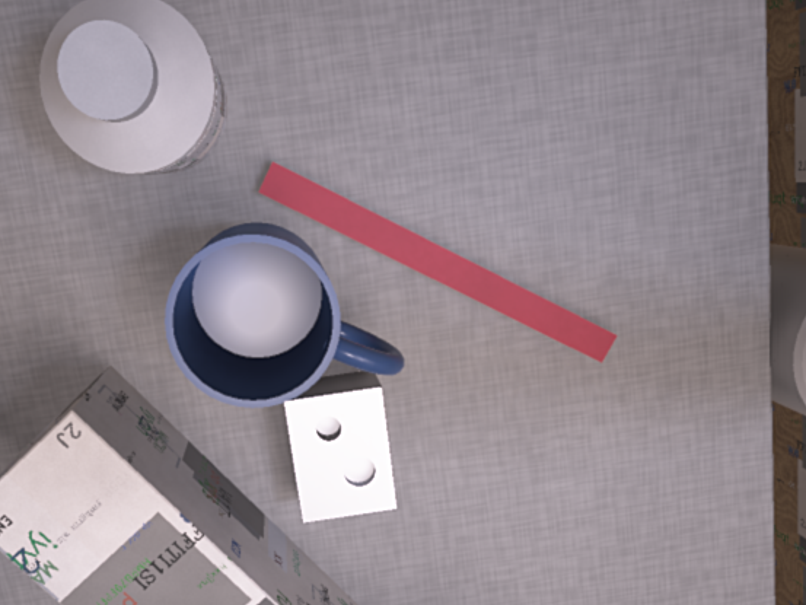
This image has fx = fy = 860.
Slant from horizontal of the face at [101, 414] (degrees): 90
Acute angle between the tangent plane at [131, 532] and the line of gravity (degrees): 90
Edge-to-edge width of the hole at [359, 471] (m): 0.016
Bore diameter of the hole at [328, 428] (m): 0.013
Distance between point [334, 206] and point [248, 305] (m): 0.065
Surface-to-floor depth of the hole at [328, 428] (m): 0.011
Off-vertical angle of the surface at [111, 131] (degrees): 34
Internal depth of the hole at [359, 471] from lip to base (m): 0.007
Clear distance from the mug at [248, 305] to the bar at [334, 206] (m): 0.010
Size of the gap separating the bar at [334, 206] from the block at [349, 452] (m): 0.055
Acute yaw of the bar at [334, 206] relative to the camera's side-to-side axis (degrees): 27
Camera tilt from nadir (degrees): 12
